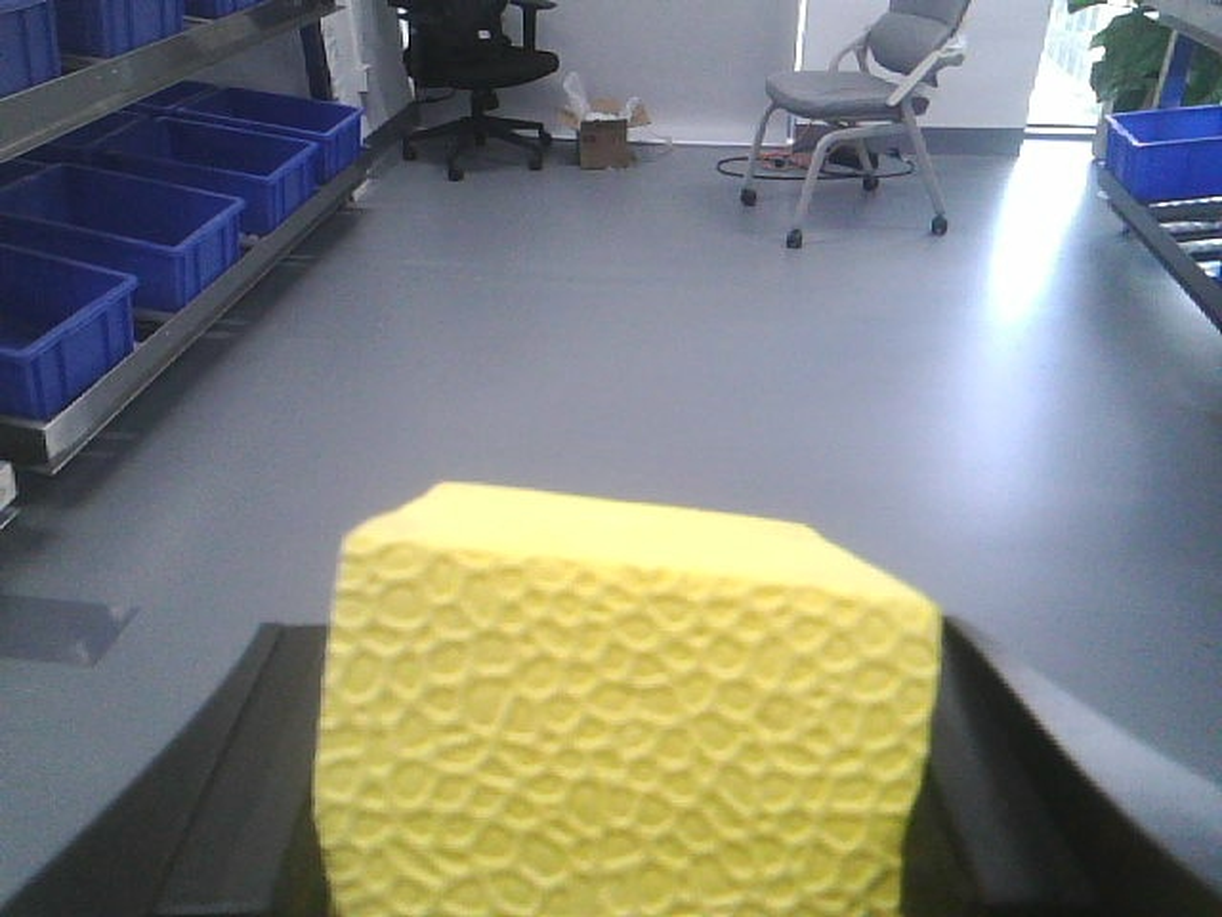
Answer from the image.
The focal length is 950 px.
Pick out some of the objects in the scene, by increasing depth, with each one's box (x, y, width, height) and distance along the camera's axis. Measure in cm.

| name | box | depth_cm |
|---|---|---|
| metal shelf | [0, 0, 338, 160] | 164.2 |
| metal shelf | [0, 151, 374, 323] | 171.6 |
| blue plastic bin | [0, 246, 137, 174] | 174.7 |
| blue plastic bin | [0, 164, 244, 147] | 233.9 |
| blue plastic bin | [97, 118, 220, 117] | 247.0 |
| blue plastic bin | [1106, 105, 116, 98] | 263.6 |
| blue plastic bin | [176, 88, 185, 95] | 290.8 |
| gray office chair | [741, 0, 229, 248] | 311.3 |
| cardboard box | [561, 99, 88, 71] | 375.3 |

